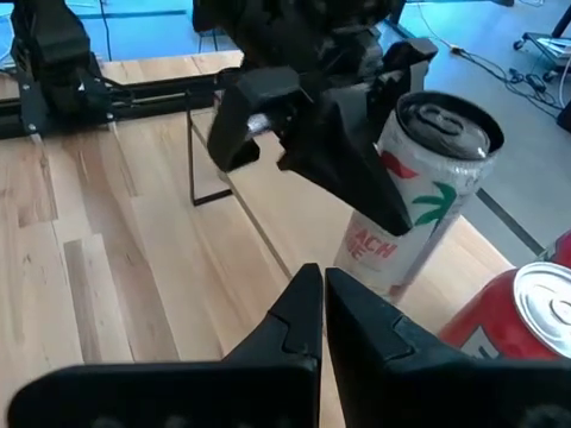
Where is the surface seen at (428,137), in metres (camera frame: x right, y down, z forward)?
(0.068, -0.037, 0.182)

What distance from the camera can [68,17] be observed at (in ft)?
1.644

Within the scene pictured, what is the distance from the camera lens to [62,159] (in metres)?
0.566

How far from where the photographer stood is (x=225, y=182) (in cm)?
57.6

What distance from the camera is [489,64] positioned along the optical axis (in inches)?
114.26

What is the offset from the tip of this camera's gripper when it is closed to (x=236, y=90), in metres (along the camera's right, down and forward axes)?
(-0.034, -0.070, 0.054)

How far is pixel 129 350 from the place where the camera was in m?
0.405

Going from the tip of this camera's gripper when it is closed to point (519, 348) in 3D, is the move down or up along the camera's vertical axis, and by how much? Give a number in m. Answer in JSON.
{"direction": "down", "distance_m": 0.045}

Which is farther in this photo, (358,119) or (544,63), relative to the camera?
(544,63)

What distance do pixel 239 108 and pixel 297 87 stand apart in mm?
30

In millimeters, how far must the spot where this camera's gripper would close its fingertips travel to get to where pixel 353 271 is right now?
154

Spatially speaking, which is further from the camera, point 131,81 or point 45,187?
point 131,81

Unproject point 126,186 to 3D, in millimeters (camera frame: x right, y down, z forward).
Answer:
(-224, -40, 551)

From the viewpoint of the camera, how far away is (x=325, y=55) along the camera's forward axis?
8.17 inches

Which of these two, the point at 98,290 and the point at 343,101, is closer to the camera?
the point at 343,101

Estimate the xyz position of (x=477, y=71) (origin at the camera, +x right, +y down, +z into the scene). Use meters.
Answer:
(1.418, -1.049, 2.793)

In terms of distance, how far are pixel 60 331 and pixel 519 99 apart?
3045 millimetres

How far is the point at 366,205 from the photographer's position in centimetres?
20.7

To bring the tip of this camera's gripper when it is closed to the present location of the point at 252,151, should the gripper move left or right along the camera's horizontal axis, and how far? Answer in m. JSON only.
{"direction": "left", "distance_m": 0.032}

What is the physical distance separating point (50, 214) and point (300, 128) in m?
0.438

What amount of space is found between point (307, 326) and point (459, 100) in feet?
0.582

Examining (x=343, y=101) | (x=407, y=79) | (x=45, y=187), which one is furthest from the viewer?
(x=45, y=187)

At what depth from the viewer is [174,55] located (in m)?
2.323

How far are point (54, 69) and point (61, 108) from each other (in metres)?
0.063

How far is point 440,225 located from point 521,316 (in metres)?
0.057

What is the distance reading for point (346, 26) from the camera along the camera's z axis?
0.708 feet

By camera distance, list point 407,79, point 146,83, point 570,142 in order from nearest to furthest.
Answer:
1. point 407,79
2. point 146,83
3. point 570,142
